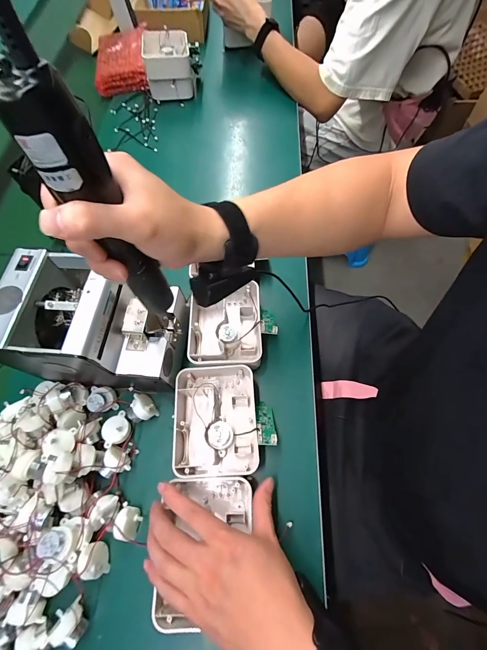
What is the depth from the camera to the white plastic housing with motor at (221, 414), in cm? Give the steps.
Edge pixels: (215, 365), (215, 477)
True span across the line of sight ≈ 14.4 cm
Span in the image = 477 − 365 = 112 px
Focal length ≈ 300 px
Depth = focal length × true span ÷ span in the image = 300 × 14.4 ÷ 112 = 38.6 cm
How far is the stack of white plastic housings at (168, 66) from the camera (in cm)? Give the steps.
Edge pixels: (161, 30), (176, 101)
True span across the line of sight ≈ 16.5 cm
Span in the image = √((176 − 161)² + (101 − 30)²) = 73 px
Depth = focal length × true span ÷ span in the image = 300 × 16.5 ÷ 73 = 67.8 cm
